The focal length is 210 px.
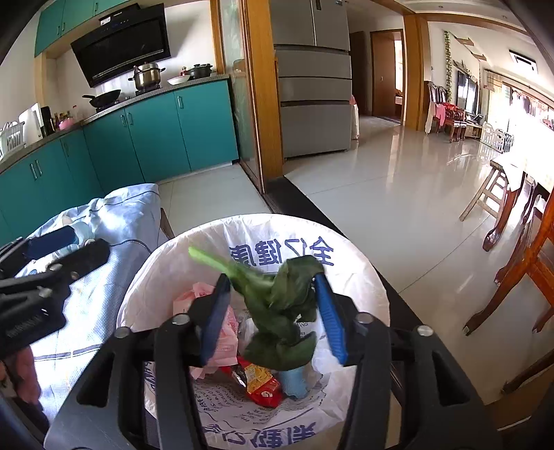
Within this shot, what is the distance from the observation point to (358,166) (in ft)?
5.427

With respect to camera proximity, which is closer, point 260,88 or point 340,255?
point 340,255

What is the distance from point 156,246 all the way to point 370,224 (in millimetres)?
1020

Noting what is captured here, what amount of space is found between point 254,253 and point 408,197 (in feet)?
4.394

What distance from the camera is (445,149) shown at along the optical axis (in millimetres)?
2166

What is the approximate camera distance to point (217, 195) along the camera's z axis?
1396 millimetres

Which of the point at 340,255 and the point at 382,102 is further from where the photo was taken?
the point at 382,102

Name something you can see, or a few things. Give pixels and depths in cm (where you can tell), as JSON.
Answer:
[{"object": "grey fridge", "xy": [312, 87], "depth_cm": 146.4}, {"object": "wooden chair", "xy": [530, 267]}, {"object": "white printed bag", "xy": [350, 256], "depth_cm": 23.1}, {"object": "green leafy vegetable", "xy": [277, 305], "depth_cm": 10.5}]

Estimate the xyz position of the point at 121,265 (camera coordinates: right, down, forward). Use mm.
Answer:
(-200, 53, 222)

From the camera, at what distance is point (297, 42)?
1.203m

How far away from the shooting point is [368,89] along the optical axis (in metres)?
3.604

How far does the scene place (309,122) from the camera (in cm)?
163.9

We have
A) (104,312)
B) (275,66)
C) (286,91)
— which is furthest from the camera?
(286,91)

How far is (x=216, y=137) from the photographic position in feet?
5.327

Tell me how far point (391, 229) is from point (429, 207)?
1.484 ft

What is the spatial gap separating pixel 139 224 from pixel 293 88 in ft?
5.278

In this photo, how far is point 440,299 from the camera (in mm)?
622

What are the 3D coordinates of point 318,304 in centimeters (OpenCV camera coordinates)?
(2.3, 4.1, 10.3)
